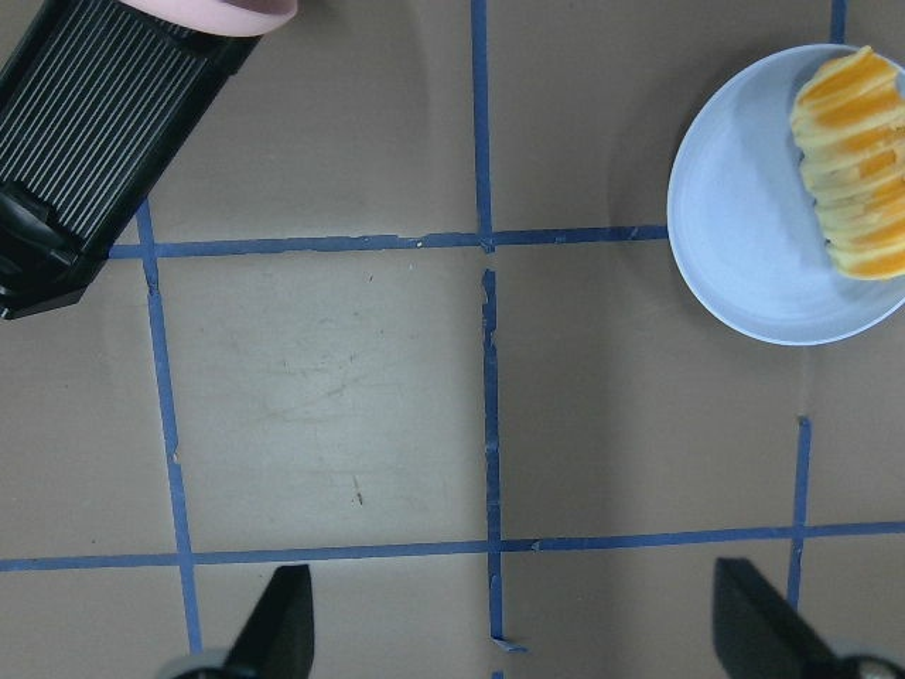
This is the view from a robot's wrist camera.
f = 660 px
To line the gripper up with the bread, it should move 9 inches right and 6 inches up.
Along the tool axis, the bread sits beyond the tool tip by 11 inches.
